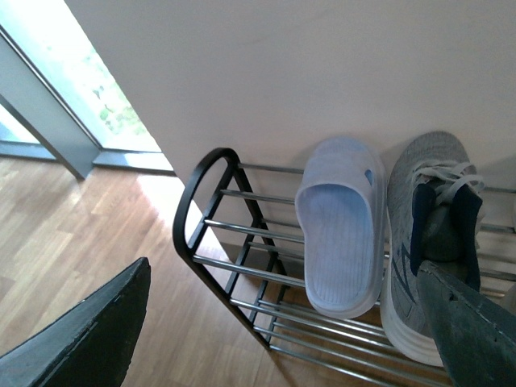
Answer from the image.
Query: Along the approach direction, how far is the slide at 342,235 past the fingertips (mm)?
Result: approximately 227mm
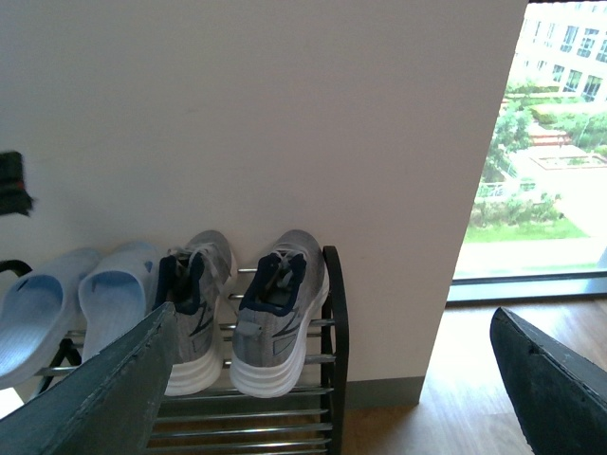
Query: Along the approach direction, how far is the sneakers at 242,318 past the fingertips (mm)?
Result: approximately 255mm
